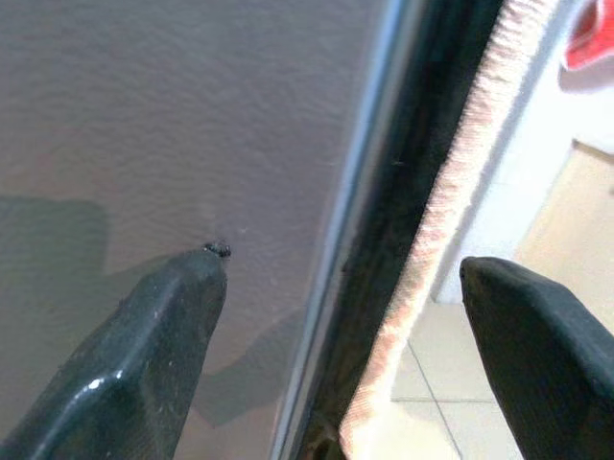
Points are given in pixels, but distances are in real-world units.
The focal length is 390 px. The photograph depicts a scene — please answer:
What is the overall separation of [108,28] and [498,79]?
0.076m

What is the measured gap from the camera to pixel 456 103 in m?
0.082

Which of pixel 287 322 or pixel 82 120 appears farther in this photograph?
pixel 287 322

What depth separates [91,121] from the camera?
8.2cm

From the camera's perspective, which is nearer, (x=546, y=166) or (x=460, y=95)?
(x=460, y=95)

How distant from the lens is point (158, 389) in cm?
6.4

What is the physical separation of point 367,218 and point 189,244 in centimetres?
4.6

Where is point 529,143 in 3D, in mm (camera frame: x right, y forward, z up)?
(683, 1197, 270)

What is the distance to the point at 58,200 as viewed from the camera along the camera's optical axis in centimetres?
9.4

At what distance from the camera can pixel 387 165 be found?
92 mm

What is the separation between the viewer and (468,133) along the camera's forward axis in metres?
0.084

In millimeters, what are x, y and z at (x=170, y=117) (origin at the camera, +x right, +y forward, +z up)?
(-29, 82, 24)

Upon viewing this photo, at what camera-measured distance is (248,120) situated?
0.273ft

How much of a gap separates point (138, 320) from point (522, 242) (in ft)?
5.037

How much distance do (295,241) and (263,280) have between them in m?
0.015

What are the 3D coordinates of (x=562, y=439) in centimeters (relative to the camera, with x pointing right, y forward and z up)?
(4.1, 6.2, -3.4)

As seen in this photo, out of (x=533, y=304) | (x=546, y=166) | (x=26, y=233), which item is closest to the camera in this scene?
(x=533, y=304)

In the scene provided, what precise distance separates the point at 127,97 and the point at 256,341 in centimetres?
7.6

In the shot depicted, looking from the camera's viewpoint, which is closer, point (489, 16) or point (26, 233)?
point (489, 16)

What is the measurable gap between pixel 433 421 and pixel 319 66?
1192 mm

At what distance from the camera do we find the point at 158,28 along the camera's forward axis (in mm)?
73

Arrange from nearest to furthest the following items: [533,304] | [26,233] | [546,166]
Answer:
[533,304], [26,233], [546,166]

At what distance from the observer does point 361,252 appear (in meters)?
0.105
